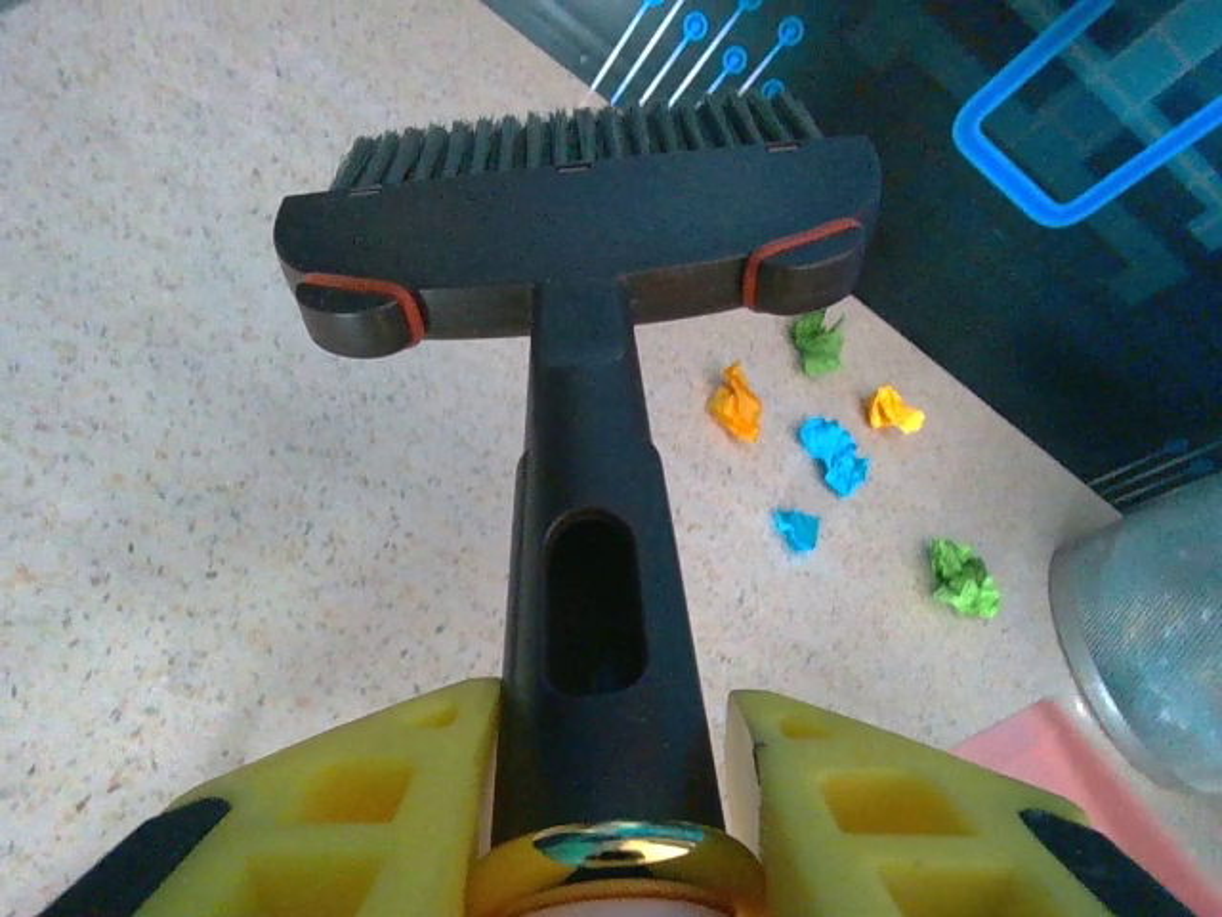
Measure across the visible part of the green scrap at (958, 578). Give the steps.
Actual span ≈ 3.8 cm
Edge pixels: (936, 578), (991, 578)
Apparent span = 991 - 936 = 55 px
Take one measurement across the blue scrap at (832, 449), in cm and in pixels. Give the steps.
Actual span ≈ 5.5 cm
Edge pixels: (812, 419), (856, 485)
Apparent span = √((856 - 812)² + (485 - 419)²) = 79 px
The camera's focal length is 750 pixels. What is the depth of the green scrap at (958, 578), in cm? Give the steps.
Distance from the camera = focal length · actual span / apparent span = 750 · 3.8 / 55 = 51.8 cm
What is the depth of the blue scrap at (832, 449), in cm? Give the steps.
Distance from the camera = focal length · actual span / apparent span = 750 · 5.5 / 79 = 52.2 cm
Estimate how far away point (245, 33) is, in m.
0.411
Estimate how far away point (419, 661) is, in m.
0.307
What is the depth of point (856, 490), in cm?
52.6
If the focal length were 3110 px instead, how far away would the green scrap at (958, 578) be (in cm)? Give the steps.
Distance from the camera = focal length · actual span / apparent span = 3110 · 3.8 / 55 = 214.9 cm
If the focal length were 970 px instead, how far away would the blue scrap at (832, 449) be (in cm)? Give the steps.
Distance from the camera = focal length · actual span / apparent span = 970 · 5.5 / 79 = 67.5 cm
